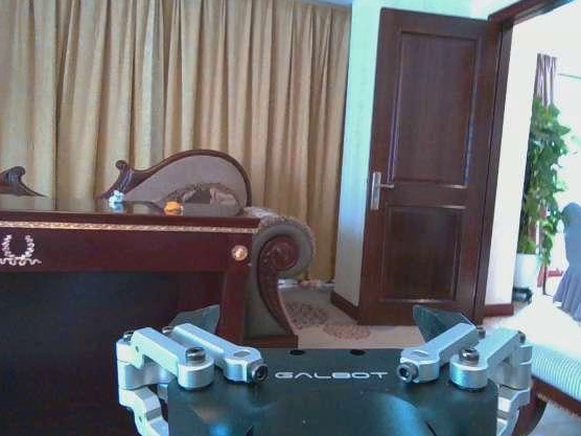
> Tell me which of the spot at pixel <398, 16> and the spot at pixel <163, 35> sits nearer to the lens.
The spot at pixel <398, 16>.
> The spot at pixel <577, 181> and the spot at pixel <277, 325>: which of them is farther from the lens?
the spot at pixel <577, 181>
> Which is closest to the camera between the spot at pixel <255, 177> and the spot at pixel <461, 78>?
The spot at pixel <461, 78>, it seems.
> Looking at this photo, what's the depth of the spot at pixel <433, 225>? A rough figure will do.
I'd estimate 268cm.
> what is distance between the spot at pixel <255, 177> and the spot at pixel <277, 325>
A rough figure will do.
162cm
